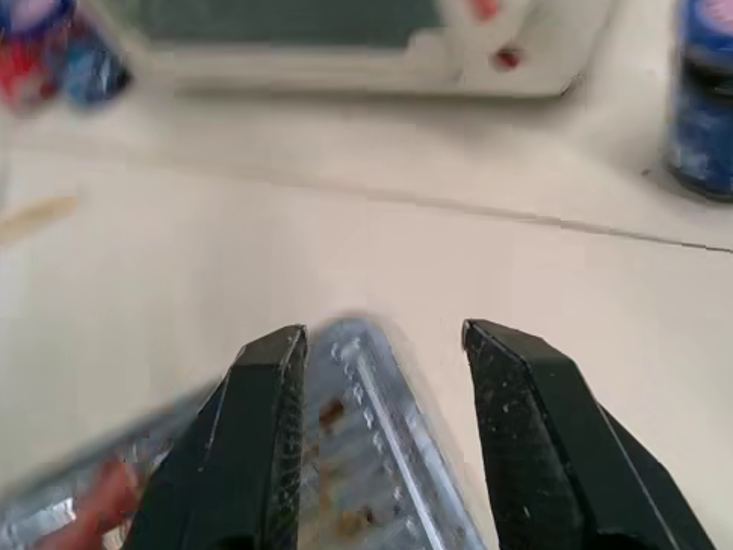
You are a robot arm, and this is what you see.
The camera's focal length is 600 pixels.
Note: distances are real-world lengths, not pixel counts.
Straight-line distance, the spot at [487, 62] to the spot at [528, 61]: 2.1 cm.
From the spot at [95, 29] to the spot at [646, 219] it is 42.8 cm.
Measured point to point, the spot at [283, 351] and the spot at [368, 334] are 19.9 cm apart.
Measured from the camera, the spot at [528, 61] is 28.5 cm away.
Weighing the spot at [283, 351] against the spot at [487, 62] for camera distance, the nearer is the spot at [283, 351].
The distance between the lens and the spot at [368, 334] is 28.0 cm.
